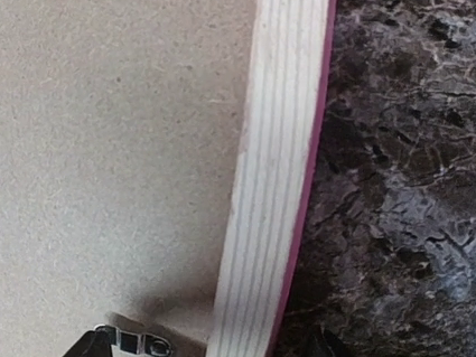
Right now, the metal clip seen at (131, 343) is 2.9 cm from the gripper tips.
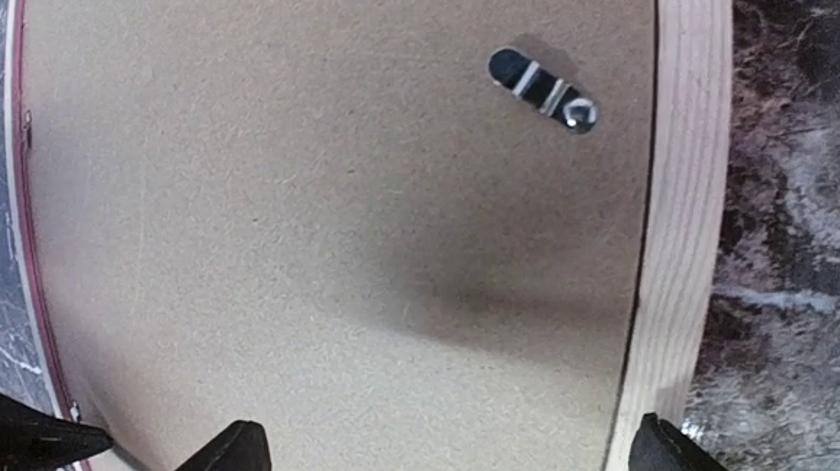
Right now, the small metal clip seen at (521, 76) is 8.2 cm from the gripper tips.
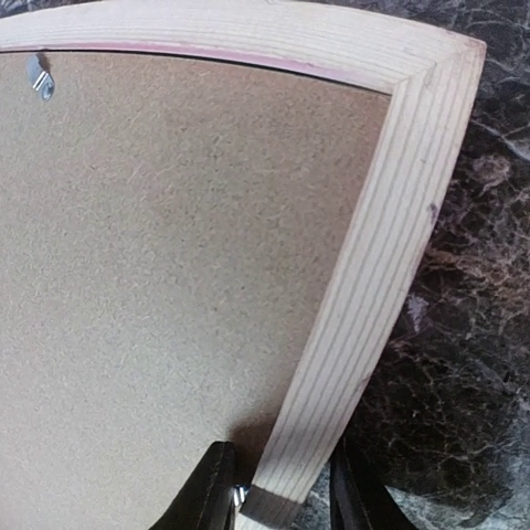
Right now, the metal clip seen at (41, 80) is 15.1 cm from the gripper tips.
